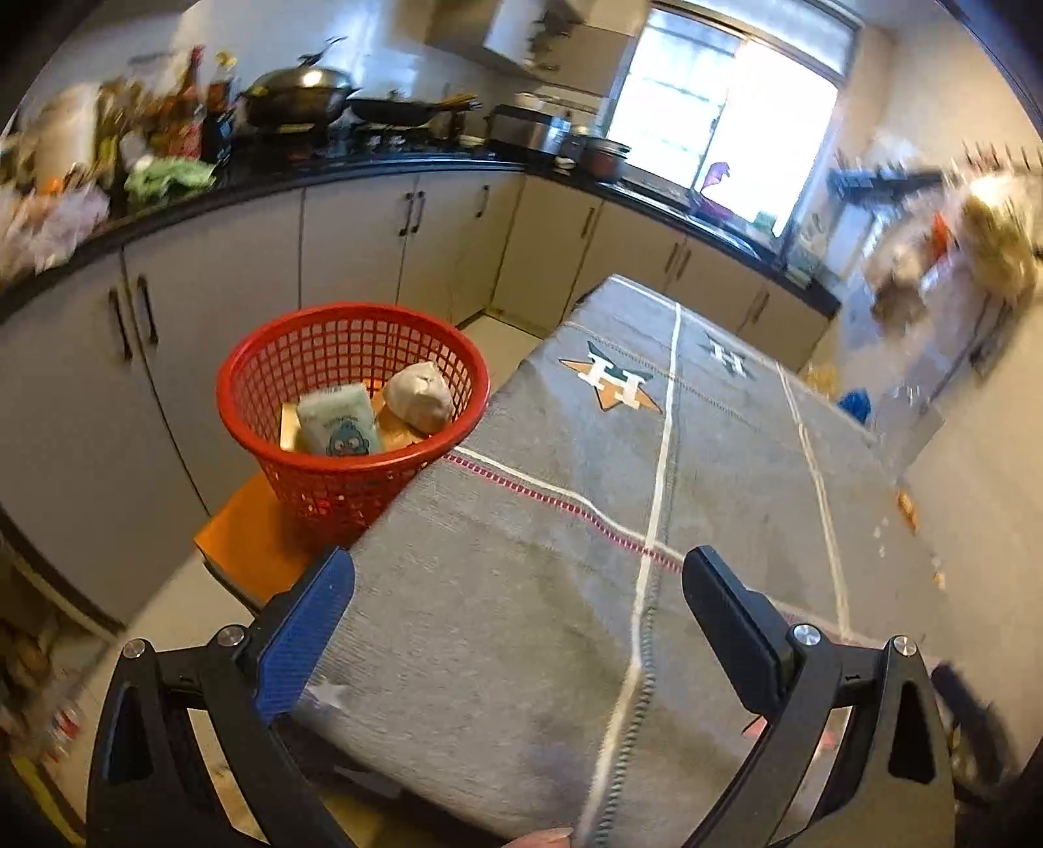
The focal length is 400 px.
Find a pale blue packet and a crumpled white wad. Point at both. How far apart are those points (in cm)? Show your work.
Pale blue packet: at (337, 424), depth ≈ 25.8 cm
Crumpled white wad: at (417, 394), depth ≈ 29.7 cm
Offset in the image plane ≈ 5.4 cm
Depth offset = 29.7 - 25.8 = 3.9 cm
Total distance = sqrt(offset in the image plane^2 + depth offset^2) = sqrt(5.4^2 + 3.9^2) = 6.7 cm
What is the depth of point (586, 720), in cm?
14.9
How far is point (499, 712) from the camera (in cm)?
14.4
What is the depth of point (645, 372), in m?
0.40
